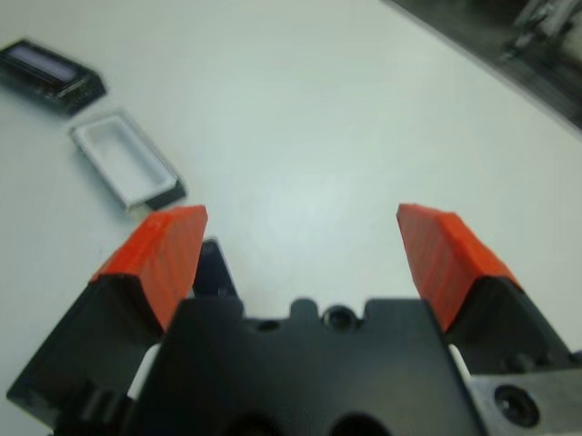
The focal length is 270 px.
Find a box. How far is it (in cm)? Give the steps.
Location: (127, 166)
Endpoints: (104, 181), (152, 144)
Apparent size = √((152 − 104)² + (181 − 144)²) = 61 px
Real size ≈ 4.9 cm
Depth = focal length × real size ÷ apparent size = 270 × 4.9 ÷ 61 = 21.7 cm
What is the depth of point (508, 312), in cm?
6.7
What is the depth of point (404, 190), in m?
0.282
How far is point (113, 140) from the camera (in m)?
0.237
